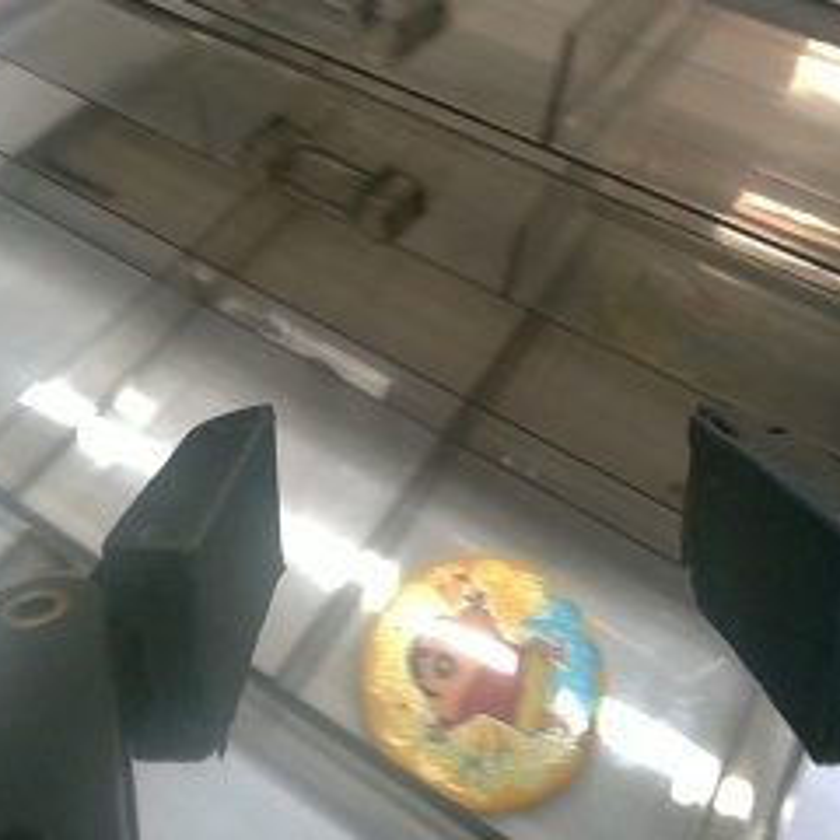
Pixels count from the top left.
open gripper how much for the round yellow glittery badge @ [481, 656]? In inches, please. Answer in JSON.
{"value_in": 1.7}
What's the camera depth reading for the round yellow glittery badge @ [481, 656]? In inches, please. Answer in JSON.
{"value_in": 5.5}
